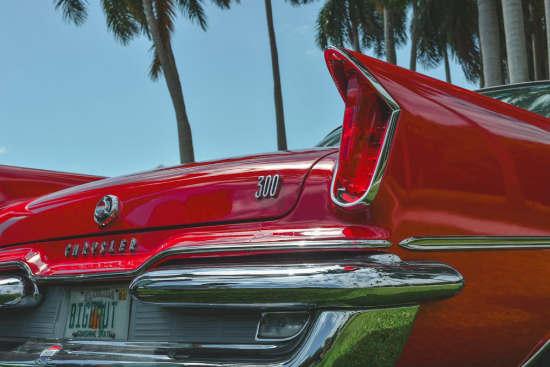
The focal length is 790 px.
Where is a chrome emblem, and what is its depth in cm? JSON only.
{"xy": [101, 247], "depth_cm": 232.1}
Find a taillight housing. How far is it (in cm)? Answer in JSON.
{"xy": [361, 130], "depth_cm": 205.0}
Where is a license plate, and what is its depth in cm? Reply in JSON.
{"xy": [98, 314], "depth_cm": 225.5}
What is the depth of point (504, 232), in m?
2.015
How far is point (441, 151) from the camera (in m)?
2.010
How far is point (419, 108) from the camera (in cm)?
204.2
